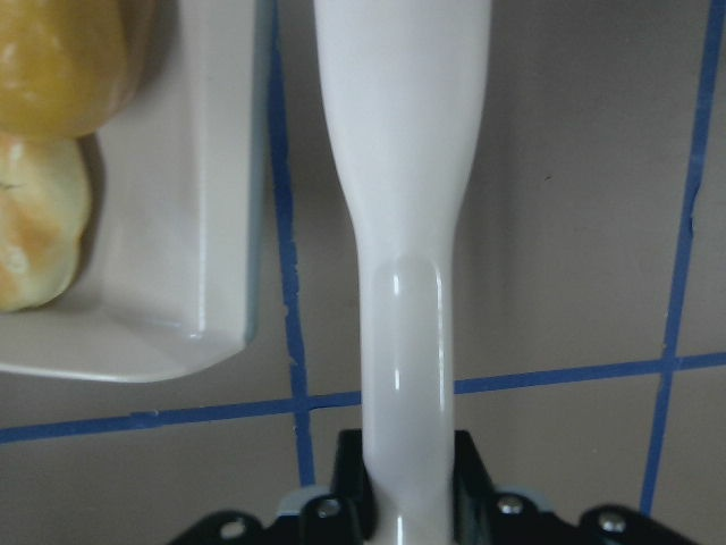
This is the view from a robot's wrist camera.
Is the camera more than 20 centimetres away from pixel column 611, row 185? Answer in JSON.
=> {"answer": true}
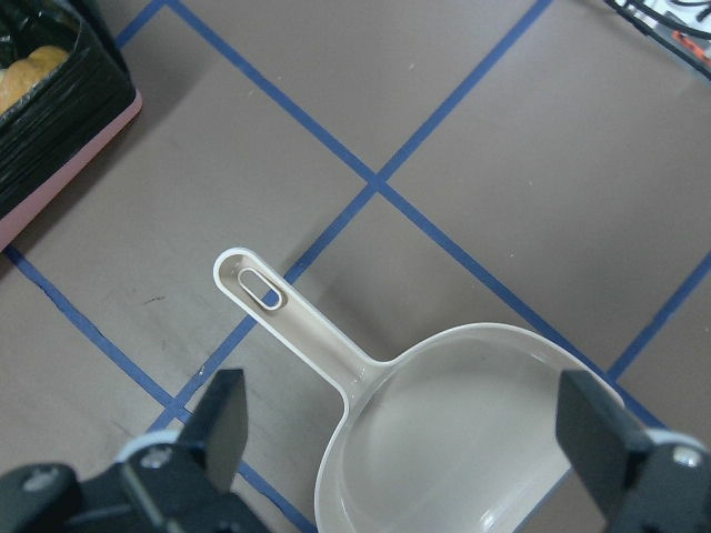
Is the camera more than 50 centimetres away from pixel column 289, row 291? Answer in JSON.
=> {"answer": false}
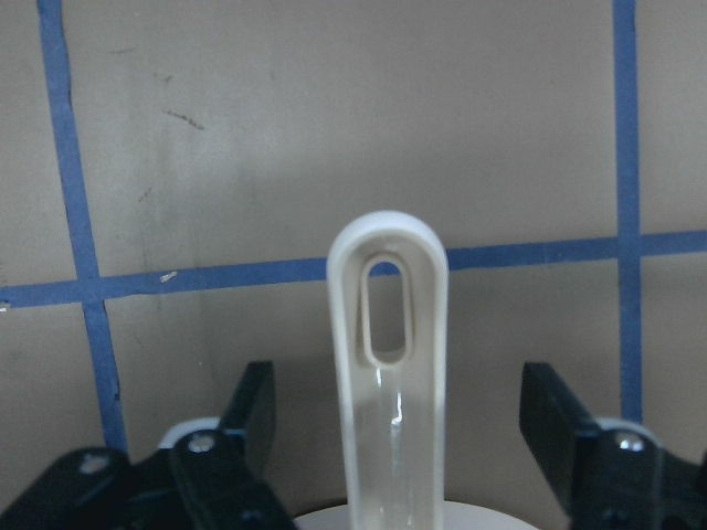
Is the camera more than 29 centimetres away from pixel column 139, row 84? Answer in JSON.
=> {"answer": false}
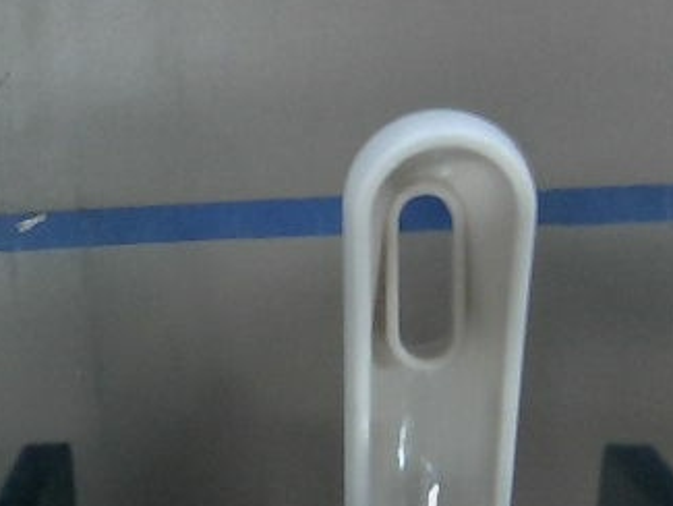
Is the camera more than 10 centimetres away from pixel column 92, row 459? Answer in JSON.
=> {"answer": true}
